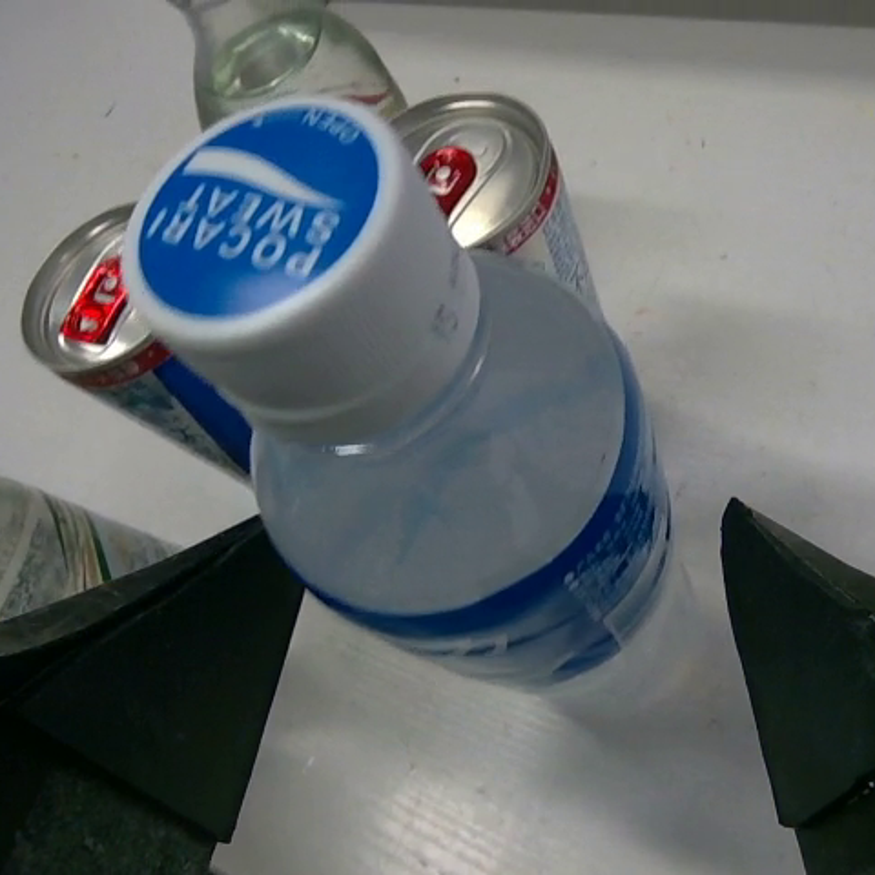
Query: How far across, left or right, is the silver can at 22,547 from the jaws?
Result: Left: 131 mm
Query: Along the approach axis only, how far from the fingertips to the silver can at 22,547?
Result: Around 14 mm
